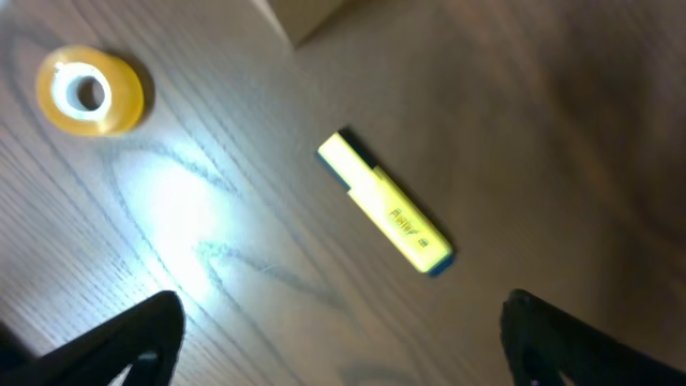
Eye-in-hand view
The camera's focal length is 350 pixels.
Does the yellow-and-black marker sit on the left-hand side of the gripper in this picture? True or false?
false
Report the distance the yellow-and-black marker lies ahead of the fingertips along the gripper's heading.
12.8 cm
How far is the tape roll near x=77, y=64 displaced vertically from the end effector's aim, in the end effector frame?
up by 5.4 cm
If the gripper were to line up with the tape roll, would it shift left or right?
left
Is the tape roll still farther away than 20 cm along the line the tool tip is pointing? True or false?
false
